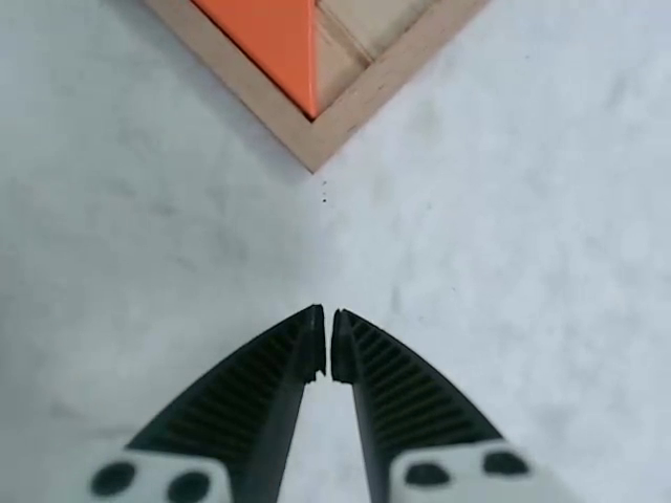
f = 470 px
Question: Is distance camera to the point at (665, 284) smaller than 8 centimetres?
Answer: No

Question: Please give distance of the point at (43, 191) from the point at (177, 365). Give it in centimeters. No need to be exact. Answer in a sentence.
Answer: The distance from the point at (43, 191) to the point at (177, 365) is 7 centimetres.

Question: Give me the range from the camera to the point at (238, 99). Give it in centimeters. No need to be exact. Answer in a sentence.
Answer: Looking through the camera, the point at (238, 99) is about 14 centimetres away.

Question: How far does the camera sit from the point at (43, 191), in centimeters? No need to be exact. Answer in a sentence.
Answer: From the lens, the point at (43, 191) is about 14 centimetres away.

Question: From this vantage point, how far off is the point at (196, 47), in centimeters? No need to be exact. Answer in a sentence.
Answer: The point at (196, 47) is at a depth of 13 centimetres.

Question: Guess how far the point at (575, 321) is from the lens. Give it in centimeters. No need to be exact. Answer in a sentence.
Answer: The z-distance from the camera to the point at (575, 321) is 15 centimetres.

